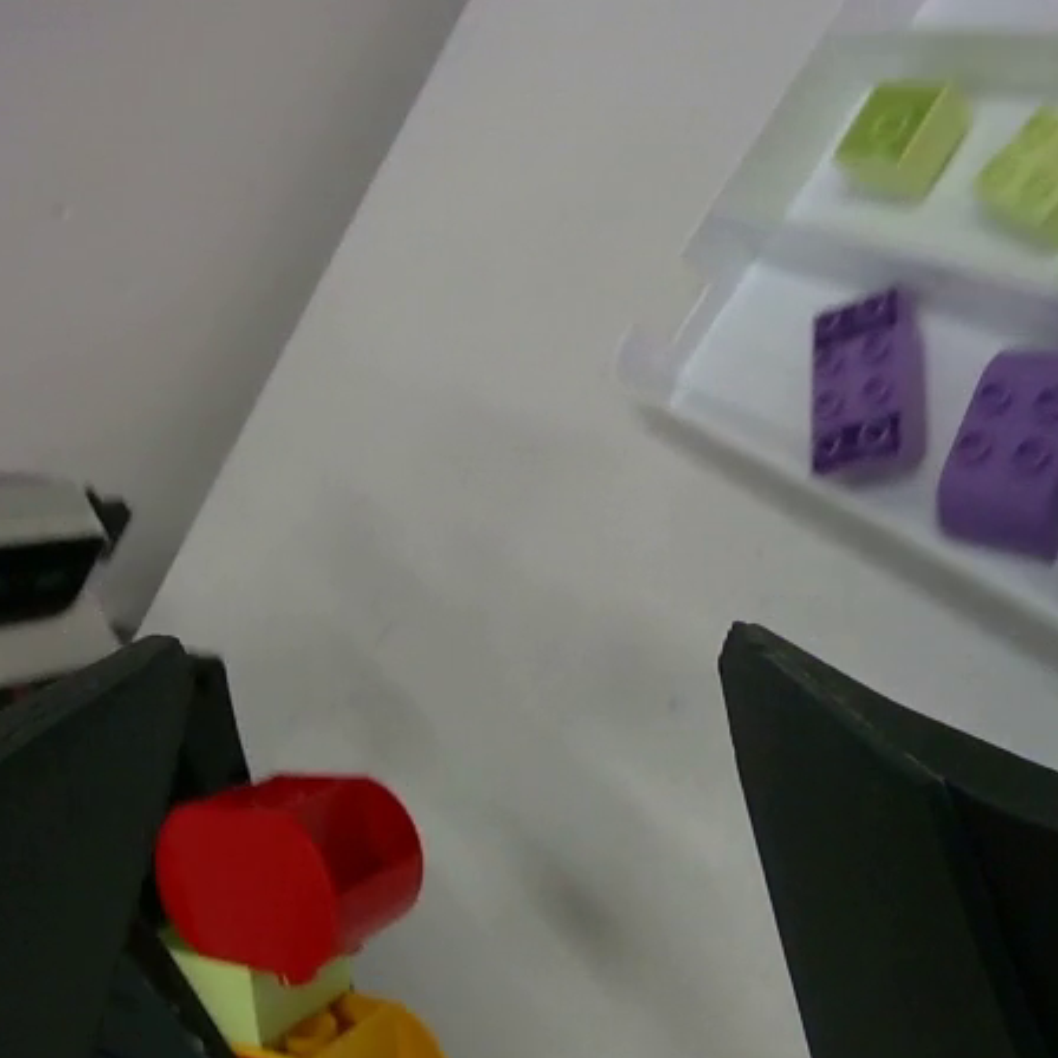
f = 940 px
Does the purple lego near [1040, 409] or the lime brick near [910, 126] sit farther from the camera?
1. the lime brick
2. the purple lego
1
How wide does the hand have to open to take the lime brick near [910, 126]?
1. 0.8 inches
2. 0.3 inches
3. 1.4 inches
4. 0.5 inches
3
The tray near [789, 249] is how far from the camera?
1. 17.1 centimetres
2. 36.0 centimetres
2
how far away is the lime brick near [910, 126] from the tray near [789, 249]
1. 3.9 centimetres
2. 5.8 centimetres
2
